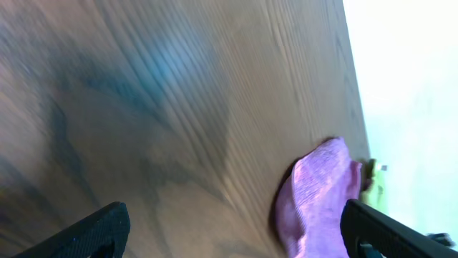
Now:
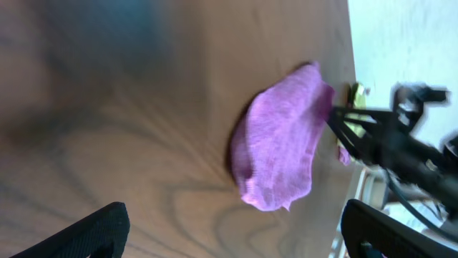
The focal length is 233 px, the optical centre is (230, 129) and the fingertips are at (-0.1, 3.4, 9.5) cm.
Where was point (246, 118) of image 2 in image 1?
[290, 182]
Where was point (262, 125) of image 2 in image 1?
[303, 189]
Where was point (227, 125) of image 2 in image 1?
[272, 189]
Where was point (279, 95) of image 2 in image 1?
[315, 163]
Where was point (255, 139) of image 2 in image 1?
[298, 202]
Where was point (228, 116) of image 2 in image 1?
[273, 180]
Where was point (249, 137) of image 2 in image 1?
[294, 199]
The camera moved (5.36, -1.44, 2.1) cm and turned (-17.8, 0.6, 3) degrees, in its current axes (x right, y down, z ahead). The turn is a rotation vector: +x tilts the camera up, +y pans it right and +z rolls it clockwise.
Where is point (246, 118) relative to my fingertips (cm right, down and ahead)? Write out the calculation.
Same point in image 1: (290, 182)
Lens distortion: small
Corrected for the turn = (290, 182) rotated by (17.8, -0.6, -3) degrees = (287, 106)
Parallax in x = 287 - 246 = 41 px
Pixels from centre = 287 - 230 = 57 px
Depth = (focal length × move right - pixels from centre × move ahead) / parallax = (233 × 5.36 - 57 × 2.1) / 41 = (1248.88 - 119.7) / 41 = 1129.18 / 41 = 27.5 cm
Right of the camera = (x - centre x) × depth / focal length = (246 - 230) × 27.5 / 233 = 1.9 cm
Down from the camera = (y - centre y) × depth / focal length = (118 - 129) × 27.5 / 233 = -1.3 cm
From the fingertips = (right, down, depth) - fingertips = (1.9, -1.3, 27.5) - (-0.1, 3.4, 9.5) = (2.0, -4.7, 18.0) cm
Between the fingers? no
